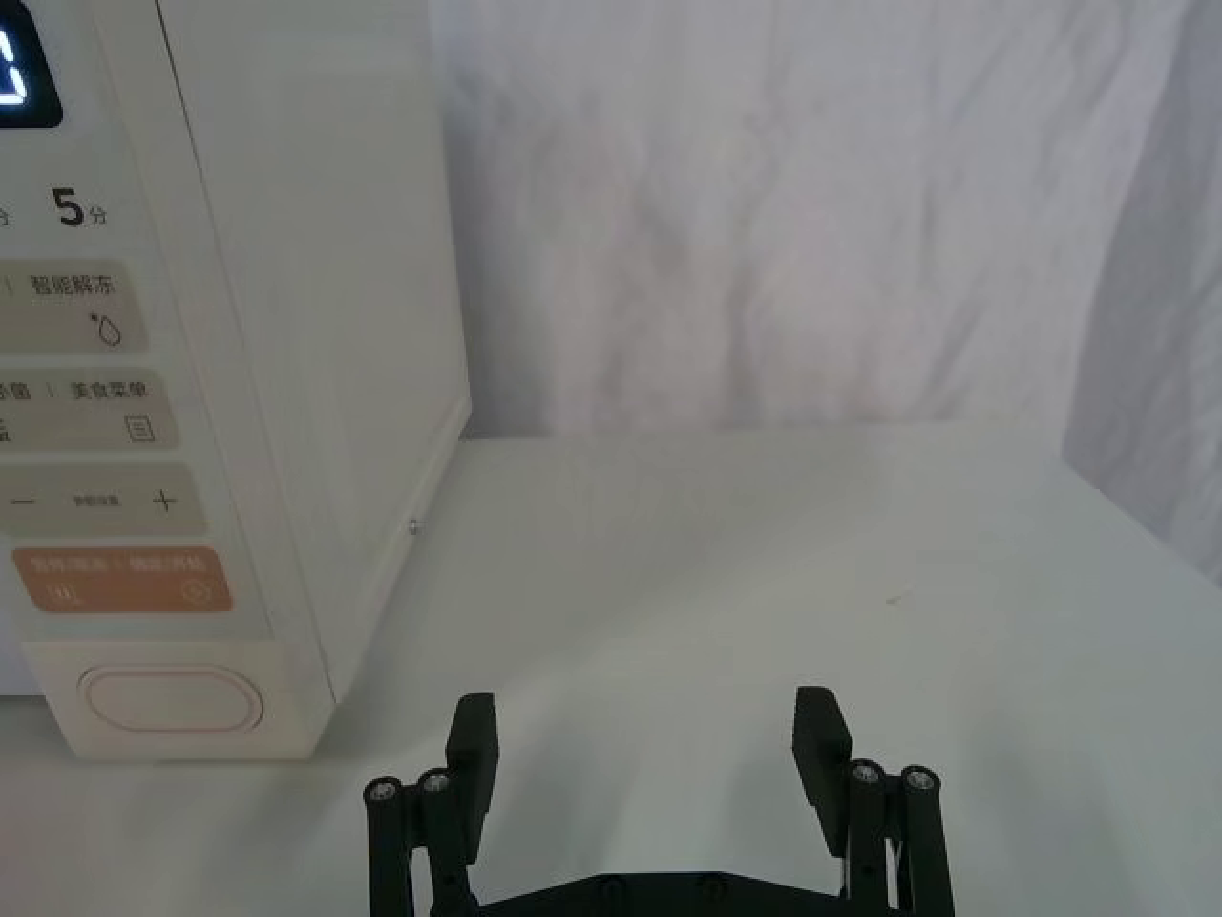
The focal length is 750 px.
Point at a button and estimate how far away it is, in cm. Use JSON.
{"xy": [174, 700], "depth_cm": 24.2}
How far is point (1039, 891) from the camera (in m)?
0.214
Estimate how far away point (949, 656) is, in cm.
30.7
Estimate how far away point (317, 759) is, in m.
0.270
